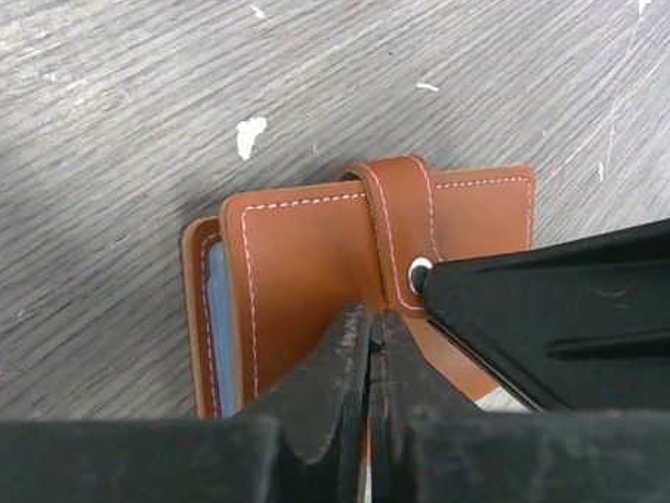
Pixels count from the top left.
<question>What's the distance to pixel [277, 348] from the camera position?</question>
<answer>13.9 cm</answer>
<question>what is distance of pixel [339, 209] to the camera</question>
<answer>14.7 cm</answer>
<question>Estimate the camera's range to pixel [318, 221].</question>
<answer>14.4 cm</answer>
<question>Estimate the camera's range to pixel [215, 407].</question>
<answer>14.4 cm</answer>
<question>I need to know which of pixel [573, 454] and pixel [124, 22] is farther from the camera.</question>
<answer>Pixel [124, 22]</answer>
